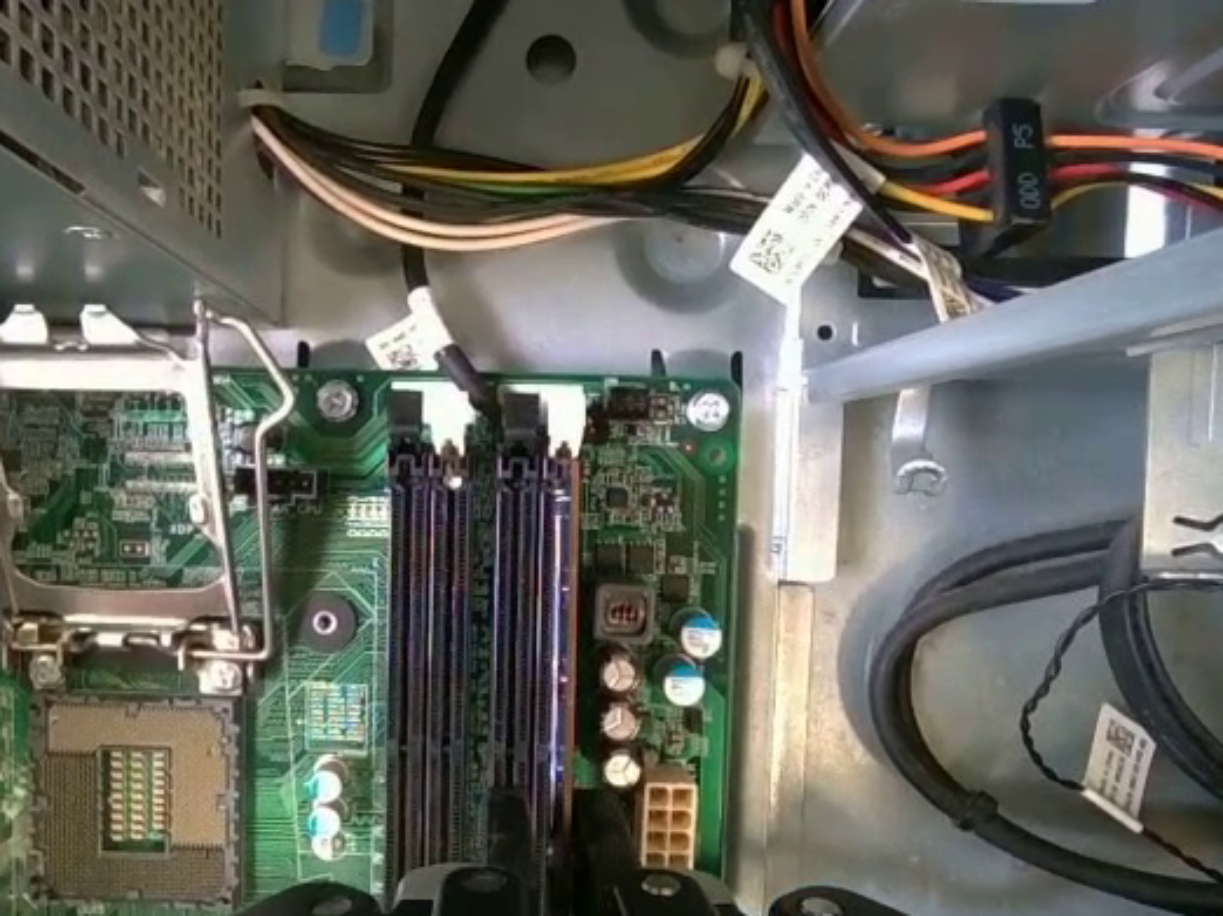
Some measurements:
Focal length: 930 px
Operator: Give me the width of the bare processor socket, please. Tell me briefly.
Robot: Approximately 1.6 in.
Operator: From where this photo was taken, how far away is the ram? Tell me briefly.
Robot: About 6.4 in from the camera.
